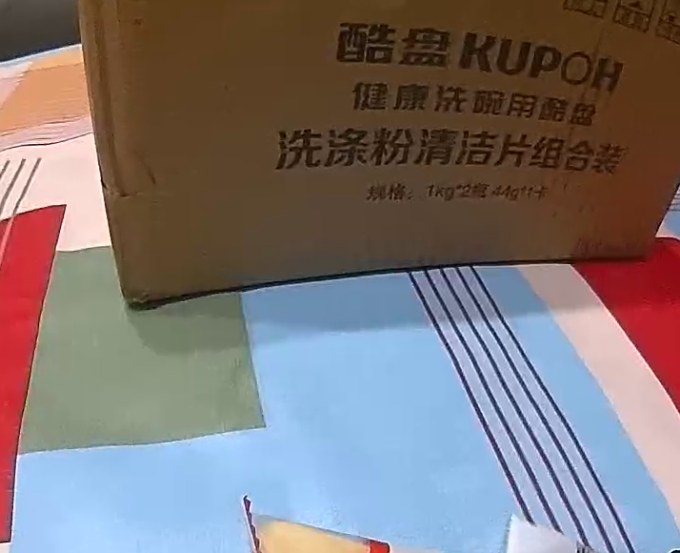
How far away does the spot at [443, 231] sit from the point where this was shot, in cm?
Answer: 21.5 centimetres
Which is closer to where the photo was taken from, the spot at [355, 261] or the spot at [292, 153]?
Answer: the spot at [292, 153]
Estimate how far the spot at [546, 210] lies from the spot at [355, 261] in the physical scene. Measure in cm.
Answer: 7.8 centimetres
